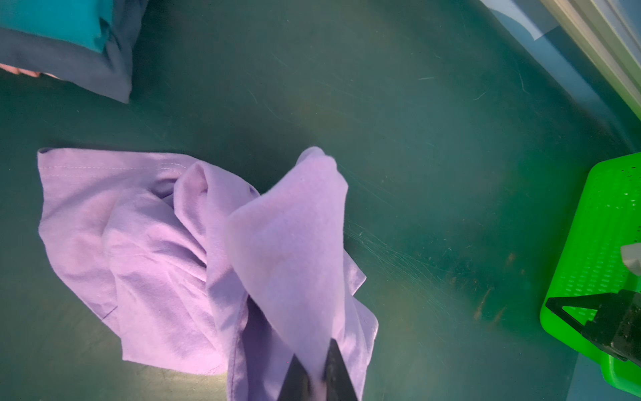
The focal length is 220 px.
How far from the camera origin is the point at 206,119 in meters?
0.209

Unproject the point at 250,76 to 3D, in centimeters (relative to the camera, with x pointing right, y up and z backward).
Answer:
(-6.5, 11.7, -21.9)

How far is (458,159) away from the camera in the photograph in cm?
31.4

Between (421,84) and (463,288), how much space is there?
28.0 cm

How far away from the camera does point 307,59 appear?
0.235 m

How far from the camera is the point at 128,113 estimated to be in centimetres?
19.0

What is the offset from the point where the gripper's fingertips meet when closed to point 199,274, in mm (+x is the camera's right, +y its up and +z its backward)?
(-83, 5, -64)

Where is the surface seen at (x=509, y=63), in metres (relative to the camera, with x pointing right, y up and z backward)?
(0.284, 0.197, -0.331)

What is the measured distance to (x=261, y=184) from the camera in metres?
0.229

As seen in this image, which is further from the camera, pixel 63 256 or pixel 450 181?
pixel 450 181

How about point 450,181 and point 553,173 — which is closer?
point 450,181

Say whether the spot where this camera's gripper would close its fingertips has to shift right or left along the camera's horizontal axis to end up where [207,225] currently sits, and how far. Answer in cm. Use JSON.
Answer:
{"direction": "left", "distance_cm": 7.2}

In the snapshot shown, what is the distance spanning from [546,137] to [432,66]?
0.256 meters

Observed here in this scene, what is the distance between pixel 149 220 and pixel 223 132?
0.320ft

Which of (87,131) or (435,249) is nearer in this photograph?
(87,131)

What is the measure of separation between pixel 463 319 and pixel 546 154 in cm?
29.5

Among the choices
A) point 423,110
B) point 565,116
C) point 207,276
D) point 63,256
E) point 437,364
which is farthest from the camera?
point 565,116

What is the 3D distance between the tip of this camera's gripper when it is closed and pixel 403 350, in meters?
0.277

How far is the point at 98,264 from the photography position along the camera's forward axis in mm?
187

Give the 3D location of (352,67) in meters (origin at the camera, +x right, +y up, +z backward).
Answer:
(0.039, 0.145, -0.252)

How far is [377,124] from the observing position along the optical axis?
0.877 ft

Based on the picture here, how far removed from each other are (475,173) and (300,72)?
0.279 m

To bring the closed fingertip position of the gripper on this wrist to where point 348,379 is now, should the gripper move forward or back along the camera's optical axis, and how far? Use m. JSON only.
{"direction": "back", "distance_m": 0.025}

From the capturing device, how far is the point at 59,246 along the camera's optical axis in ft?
0.592

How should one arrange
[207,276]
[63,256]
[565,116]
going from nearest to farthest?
[207,276] < [63,256] < [565,116]

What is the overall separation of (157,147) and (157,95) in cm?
4.3

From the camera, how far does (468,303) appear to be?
34.2 cm
